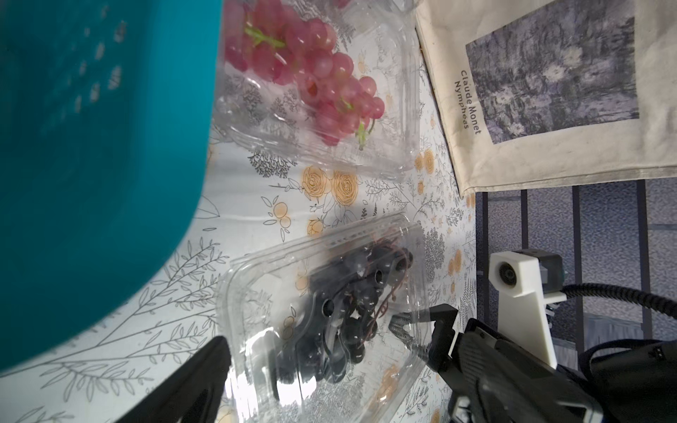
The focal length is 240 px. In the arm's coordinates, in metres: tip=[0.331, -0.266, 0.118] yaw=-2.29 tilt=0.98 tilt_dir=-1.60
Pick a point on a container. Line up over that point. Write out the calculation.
Container: at (311, 297)
Spot straight below the gripper: (232, 300)
Error right in the picture ≈ 0.064 m
Error up in the picture ≈ -0.009 m
Picture right, in the arm's axes = (cos(yaw), sin(yaw)) = (cos(-2.29), sin(-2.29)) = (-0.659, -0.752)
Picture up, in the arm's axes = (-sin(yaw), cos(yaw)) = (0.752, -0.659)
Move = error right × picture right + error up × picture up = 0.064 × (-0.659, -0.752) + (-0.009) × (0.752, -0.659) = (-0.049, -0.042) m
Target = tip + move = (0.331, -0.266) + (-0.049, -0.042) = (0.282, -0.308) m
Distance to move = √((-0.049)² + (-0.042)²) = 0.065 m
Already lined up (within 0.02 m)? 0.065 ≥ 0.02, so no
